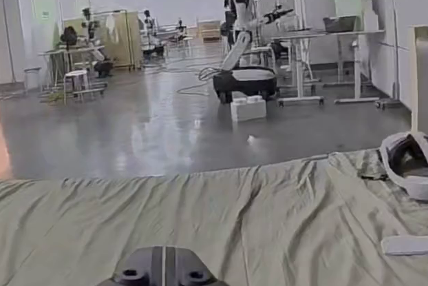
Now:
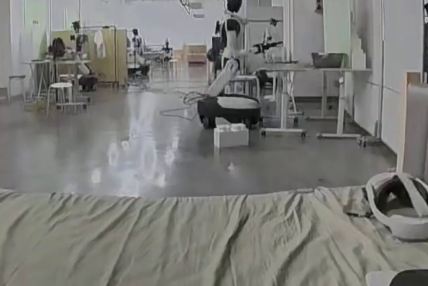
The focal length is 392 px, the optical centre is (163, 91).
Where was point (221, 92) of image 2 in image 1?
[235, 65]
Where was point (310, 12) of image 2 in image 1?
out of view
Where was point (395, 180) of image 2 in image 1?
[409, 139]
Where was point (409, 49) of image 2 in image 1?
[418, 5]
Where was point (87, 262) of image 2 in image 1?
[98, 245]
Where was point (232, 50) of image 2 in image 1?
[243, 22]
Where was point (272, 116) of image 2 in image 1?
[289, 85]
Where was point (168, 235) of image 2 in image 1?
[179, 211]
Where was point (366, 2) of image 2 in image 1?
out of view
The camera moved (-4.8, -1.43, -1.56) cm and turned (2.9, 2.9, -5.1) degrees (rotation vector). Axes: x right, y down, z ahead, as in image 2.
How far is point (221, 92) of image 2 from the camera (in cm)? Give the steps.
Match in image 1: (235, 65)
Lens distortion: small
Without the rotation = (235, 65) rotated by (-2.9, -2.9, 5.1) degrees = (216, 91)
Shift in x = 216 - 221 = -5 px, too small to triangulate
Estimated depth ≈ 447.0 cm
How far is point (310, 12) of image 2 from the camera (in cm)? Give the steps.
Match in image 1: out of view, so can't triangulate
Estimated depth ≈ 576.4 cm
